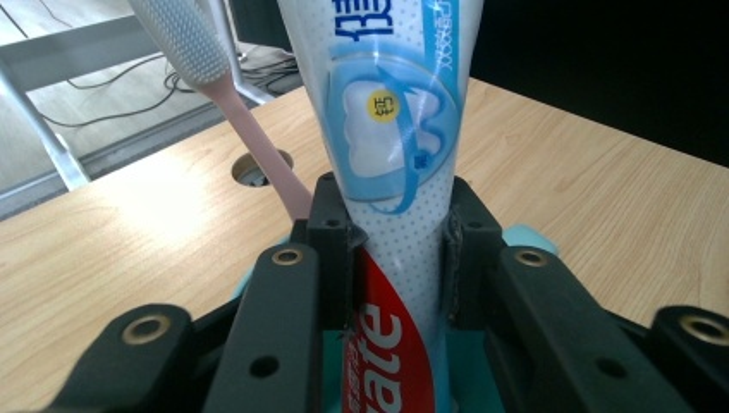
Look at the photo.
How far into the scene is the toothpaste tube at <396, 172>, counting from the camera (cm)? Format: JSON -> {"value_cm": 7.9}
Report the depth value at the point at <690, 264>. Measure in cm. Format: JSON -> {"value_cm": 22.8}
Depth reading at the point at <24, 112> (cm)? Format: JSON -> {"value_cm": 115.7}
Depth ordering question: the point at <313, 291> in front of the point at <38, 47> relative to the camera? Format: JSON -> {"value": true}
Need the closer of the point at <501, 351> and the point at <722, 207> to the camera. Format: JSON -> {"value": "point at <501, 351>"}
How long would a straight line from the toothpaste tube at <396, 172> to the point at <24, 112> be (cm)? Format: JSON -> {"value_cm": 154.4}
The point at <91, 157> is how far from the camera (cm)? Format: JSON -> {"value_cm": 132.4}
